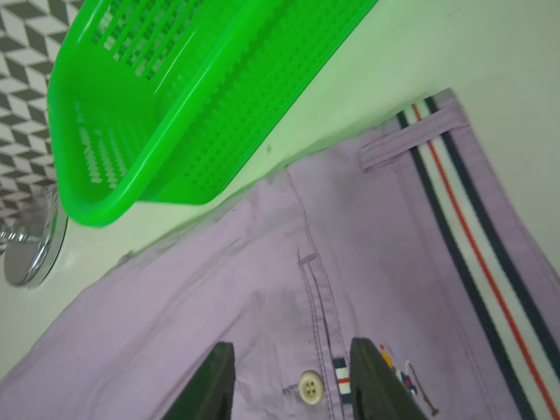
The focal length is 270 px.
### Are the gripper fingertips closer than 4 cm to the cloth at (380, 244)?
no

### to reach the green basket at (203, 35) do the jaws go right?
no

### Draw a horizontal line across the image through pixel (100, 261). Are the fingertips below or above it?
The fingertips appear below pixel (100, 261) in the image.

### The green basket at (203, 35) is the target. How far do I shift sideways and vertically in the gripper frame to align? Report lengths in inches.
Move the gripper 3.1 in left and 4.1 in up.

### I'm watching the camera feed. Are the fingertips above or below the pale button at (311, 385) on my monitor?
The fingertips appear above the pale button at (311, 385) in the 2D image.

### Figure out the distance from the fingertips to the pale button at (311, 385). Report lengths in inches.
I'd put it at 3.4 in.

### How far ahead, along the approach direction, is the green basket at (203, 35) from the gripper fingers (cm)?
29.7 cm forward.

